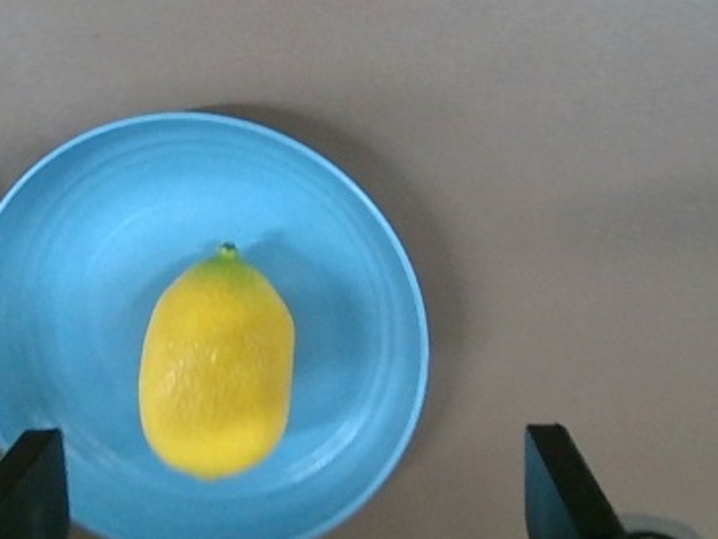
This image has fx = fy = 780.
- lemon in view: 1.
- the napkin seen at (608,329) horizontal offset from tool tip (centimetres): No napkin visible.
- blue plate position in the image: (63,310)
